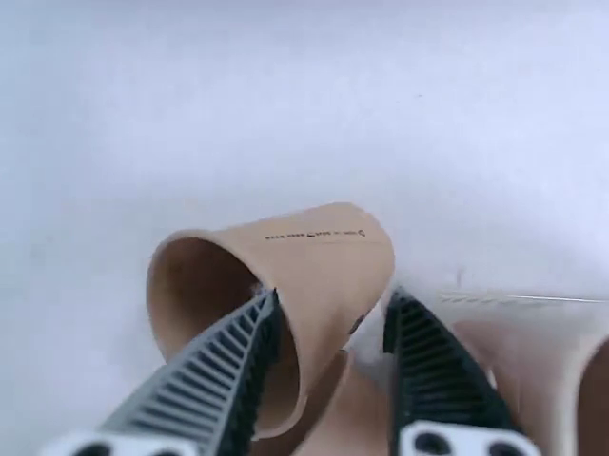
Prompt: Please report the distance between the lens and the spot at <107, 177>. Give it in millimetres.
Response: 238 mm

Prompt: I'm wondering how far the spot at <285, 116> is from the spot at <350, 168>. Give it in millimetres.
Response: 46 mm

Prompt: Could you work out the distance between the spot at <586, 271> and the spot at <519, 115> in millimetres?
Response: 87 mm

Prompt: Estimate depth: the spot at <285, 116>. Give it in millimetres.
Response: 236 mm

Prompt: please estimate depth for the spot at <519, 115>
Give it in millimetres.
Response: 228 mm

Prompt: Estimate how far from the lens the spot at <468, 114> is. Give it in millimetres.
Response: 230 mm

Prompt: the depth at the spot at <13, 179> in millimetres?
Response: 241 mm

